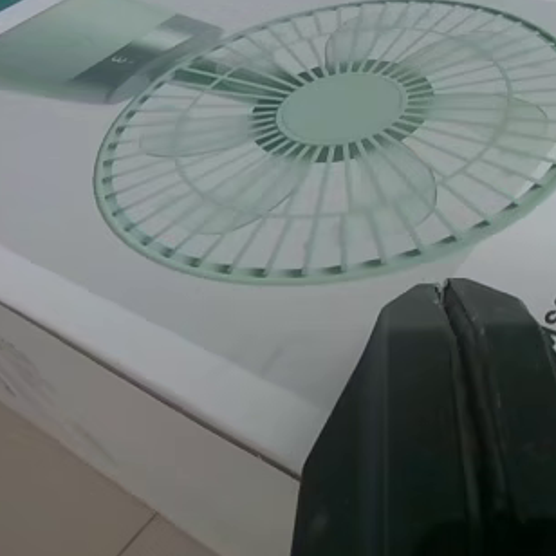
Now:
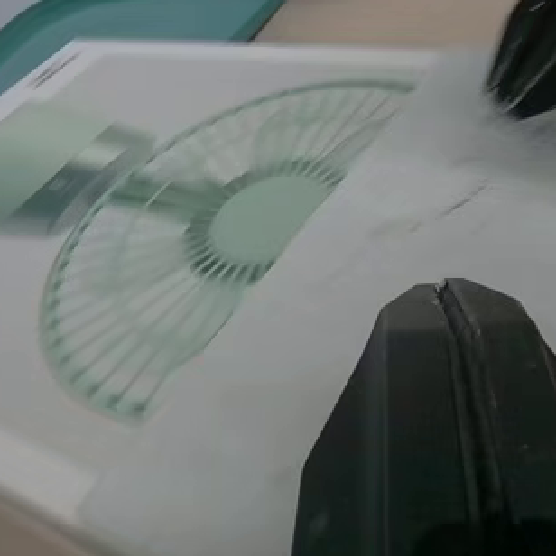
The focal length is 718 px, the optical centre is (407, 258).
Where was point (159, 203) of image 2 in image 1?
[225, 84]
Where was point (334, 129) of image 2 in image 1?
[413, 39]
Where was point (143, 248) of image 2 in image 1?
[206, 121]
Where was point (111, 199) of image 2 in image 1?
[174, 77]
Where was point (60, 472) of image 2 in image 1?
[106, 307]
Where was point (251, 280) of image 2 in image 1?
[320, 160]
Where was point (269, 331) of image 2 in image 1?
[339, 203]
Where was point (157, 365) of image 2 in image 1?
[216, 224]
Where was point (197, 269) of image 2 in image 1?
[263, 145]
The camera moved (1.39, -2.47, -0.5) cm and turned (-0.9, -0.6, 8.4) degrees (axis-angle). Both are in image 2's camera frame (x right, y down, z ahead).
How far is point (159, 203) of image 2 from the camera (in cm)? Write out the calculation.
In image 1: (225, 84)
Lens distortion: small
Without the rotation = (225, 84) rotated by (0.9, 0.6, -8.4) degrees = (208, 101)
Shift in y = 101 - 203 = -102 px
Pixels from centre = 101 - 258 = -157 px
Depth = (focal length * move down - pixels from centre * move ahead) / shift = (718 * (-2.47) - (-157) * (-0.5)) / (-102) = (-1773.46 - 78.5) / (-102) = -1851.96 / (-102) = 18.2 cm
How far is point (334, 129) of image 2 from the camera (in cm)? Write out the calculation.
In image 1: (413, 39)
Lens distortion: small
Without the rotation = (413, 39) rotated by (0.9, 0.6, -8.4) degrees = (387, 28)
Shift in y = 28 - 129 = -101 px
Pixels from centre = 28 - 258 = -230 px
Depth = (focal length * move down - pixels from centre * move ahead) / shift = (718 * (-2.47) - (-230) * (-0.5)) / (-101) = (-1773.46 - 115) / (-101) = -1888.46 / (-101) = 18.7 cm
